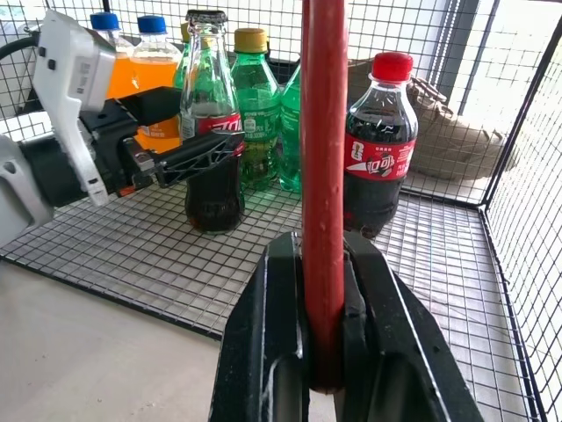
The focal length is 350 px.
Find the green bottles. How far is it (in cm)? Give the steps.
Pixel: (259, 115)
Edge pixels: (251, 29), (265, 188)
Size in the image = √((265 - 251)² + (188 - 29)²) = 160 px
Actual size ≈ 15.0 cm
Distance = focal length · actual size / size in the image = 350 · 15.0 / 160 = 32.8 cm
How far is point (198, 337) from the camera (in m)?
0.224
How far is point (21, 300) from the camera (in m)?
0.241
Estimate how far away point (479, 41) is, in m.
0.608
